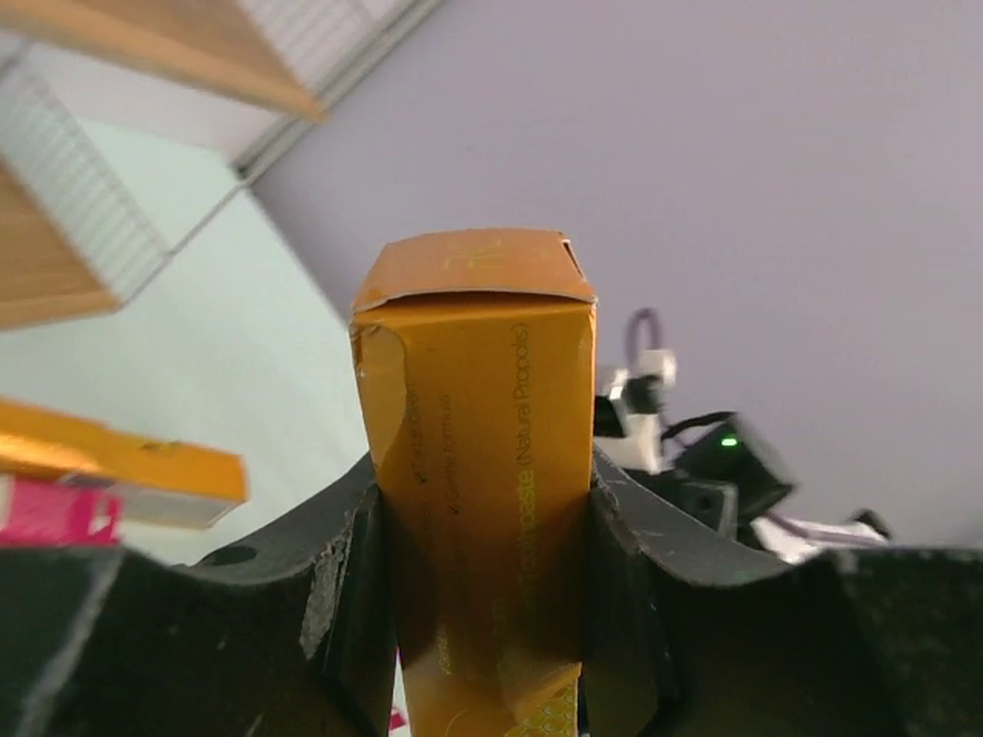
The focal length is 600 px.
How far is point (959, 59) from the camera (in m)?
0.712
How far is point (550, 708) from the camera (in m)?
0.121
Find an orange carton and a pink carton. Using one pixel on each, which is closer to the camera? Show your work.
Orange carton: pixel (472, 321), depth ≈ 8.8 cm
Pink carton: pixel (42, 513), depth ≈ 33.1 cm
Compare the depths: 8.8 < 33.1
Closer: orange carton
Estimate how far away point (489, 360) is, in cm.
9.0
